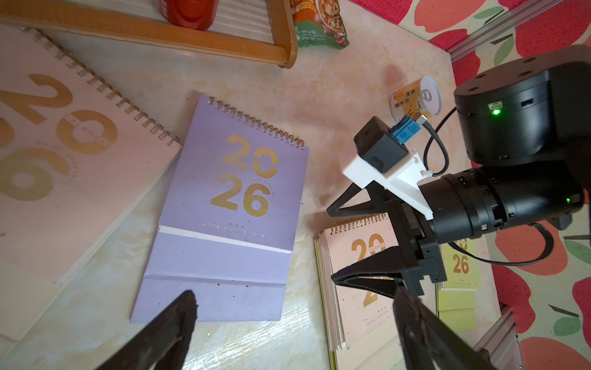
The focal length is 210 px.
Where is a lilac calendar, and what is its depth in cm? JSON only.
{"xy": [222, 248], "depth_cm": 22.5}
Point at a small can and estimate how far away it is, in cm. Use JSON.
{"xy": [415, 100], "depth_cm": 38.6}
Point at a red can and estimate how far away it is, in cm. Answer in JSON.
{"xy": [185, 13], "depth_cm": 21.0}
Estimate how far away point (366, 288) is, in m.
0.209
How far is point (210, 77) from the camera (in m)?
0.250
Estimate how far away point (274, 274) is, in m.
0.252
